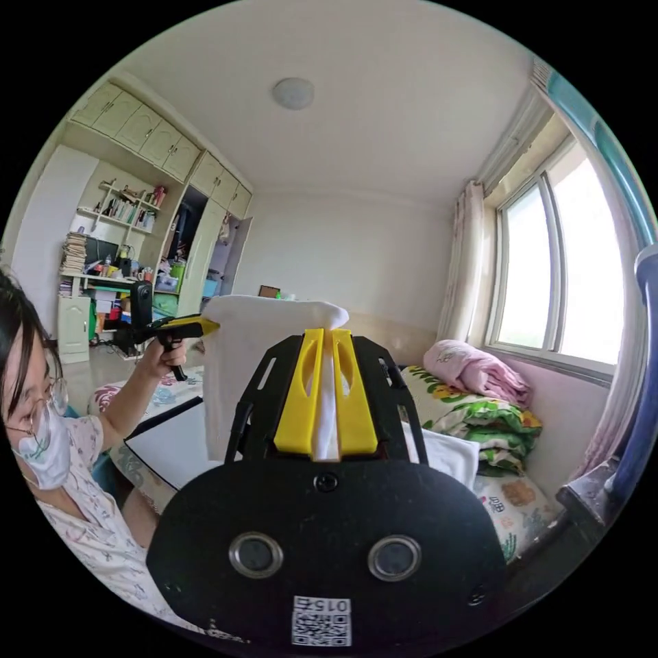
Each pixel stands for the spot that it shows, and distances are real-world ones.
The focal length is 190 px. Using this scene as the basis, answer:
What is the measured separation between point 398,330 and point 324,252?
5.368 feet

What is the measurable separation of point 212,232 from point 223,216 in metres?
0.388

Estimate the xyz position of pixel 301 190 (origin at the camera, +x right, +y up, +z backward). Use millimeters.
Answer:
(-504, 2596, -2940)

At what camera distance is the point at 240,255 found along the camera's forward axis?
3.110 m

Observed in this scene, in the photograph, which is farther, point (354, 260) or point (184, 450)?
point (354, 260)

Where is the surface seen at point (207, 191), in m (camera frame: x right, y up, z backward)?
(-1.876, 2.188, -2.143)

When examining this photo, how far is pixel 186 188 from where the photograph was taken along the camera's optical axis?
1.805 metres

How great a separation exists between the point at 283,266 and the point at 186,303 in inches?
66.01

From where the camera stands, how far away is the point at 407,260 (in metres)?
2.637

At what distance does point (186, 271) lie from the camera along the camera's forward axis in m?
2.360

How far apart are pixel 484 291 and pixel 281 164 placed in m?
3.379

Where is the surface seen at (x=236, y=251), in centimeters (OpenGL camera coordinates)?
(-170.6, 151.4, -312.8)

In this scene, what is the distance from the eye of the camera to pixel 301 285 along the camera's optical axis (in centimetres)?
295.0

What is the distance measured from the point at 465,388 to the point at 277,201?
152.10 inches

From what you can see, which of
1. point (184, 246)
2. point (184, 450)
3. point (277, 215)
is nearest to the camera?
point (184, 450)

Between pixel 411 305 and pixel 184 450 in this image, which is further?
pixel 411 305

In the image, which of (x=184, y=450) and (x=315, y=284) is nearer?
(x=184, y=450)

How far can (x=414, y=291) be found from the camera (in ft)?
8.650

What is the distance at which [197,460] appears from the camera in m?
0.427

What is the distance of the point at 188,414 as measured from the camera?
63.6cm

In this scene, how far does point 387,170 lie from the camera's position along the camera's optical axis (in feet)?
6.859

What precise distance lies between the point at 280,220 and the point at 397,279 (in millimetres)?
2235

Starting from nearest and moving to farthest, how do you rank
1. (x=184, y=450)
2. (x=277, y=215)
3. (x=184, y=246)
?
(x=184, y=450) → (x=184, y=246) → (x=277, y=215)
